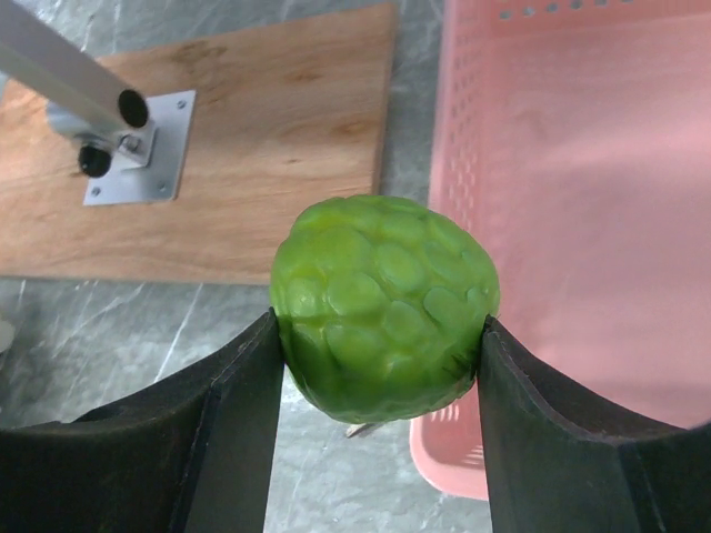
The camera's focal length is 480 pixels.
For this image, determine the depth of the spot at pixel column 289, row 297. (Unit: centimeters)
roughly 13.3cm
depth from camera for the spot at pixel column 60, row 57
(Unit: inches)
roughly 12.3in
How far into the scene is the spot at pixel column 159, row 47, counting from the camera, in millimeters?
roughly 459mm
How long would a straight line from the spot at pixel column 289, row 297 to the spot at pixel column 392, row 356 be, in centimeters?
roughly 3.3cm
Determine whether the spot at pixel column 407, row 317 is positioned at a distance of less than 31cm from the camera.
yes
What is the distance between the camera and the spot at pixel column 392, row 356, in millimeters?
roughly 122mm
